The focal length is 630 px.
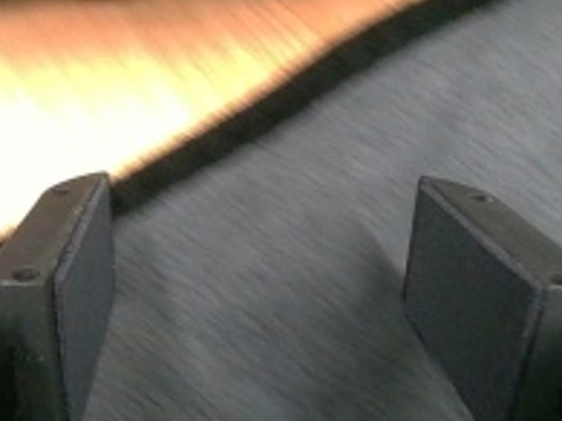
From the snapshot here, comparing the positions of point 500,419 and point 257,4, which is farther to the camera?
point 257,4

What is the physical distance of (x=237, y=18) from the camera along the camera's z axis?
0.472ft

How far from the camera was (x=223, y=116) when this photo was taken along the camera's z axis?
131 millimetres

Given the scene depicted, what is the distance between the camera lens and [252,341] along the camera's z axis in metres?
0.11

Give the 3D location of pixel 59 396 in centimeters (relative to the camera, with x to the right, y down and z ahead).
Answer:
(-2.6, 2.1, 7.0)

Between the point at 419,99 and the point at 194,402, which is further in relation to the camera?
the point at 419,99

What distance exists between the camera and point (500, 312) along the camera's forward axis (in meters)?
0.08

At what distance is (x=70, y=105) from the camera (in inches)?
5.03

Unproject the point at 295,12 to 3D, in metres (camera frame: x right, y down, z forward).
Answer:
(0.003, -0.046, 0.146)

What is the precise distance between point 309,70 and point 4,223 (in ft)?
0.23

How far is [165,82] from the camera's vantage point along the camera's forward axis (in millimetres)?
133

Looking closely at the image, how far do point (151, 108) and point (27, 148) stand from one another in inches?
1.05

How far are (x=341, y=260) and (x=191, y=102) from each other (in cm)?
4.6

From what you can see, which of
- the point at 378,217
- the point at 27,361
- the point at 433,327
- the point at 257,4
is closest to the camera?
the point at 27,361

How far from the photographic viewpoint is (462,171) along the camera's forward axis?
0.13m

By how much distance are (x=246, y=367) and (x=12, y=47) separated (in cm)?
8.6

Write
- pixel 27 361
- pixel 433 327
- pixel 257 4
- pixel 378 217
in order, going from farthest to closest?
pixel 257 4 → pixel 378 217 → pixel 433 327 → pixel 27 361

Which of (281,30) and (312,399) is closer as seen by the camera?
(312,399)

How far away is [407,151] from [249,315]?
47mm

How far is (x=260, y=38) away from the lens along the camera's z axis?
0.14 m

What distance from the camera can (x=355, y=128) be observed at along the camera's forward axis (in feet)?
0.43

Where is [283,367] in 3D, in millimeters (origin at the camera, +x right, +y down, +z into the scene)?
(0, 27, 109)

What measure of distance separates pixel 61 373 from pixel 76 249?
1.5cm
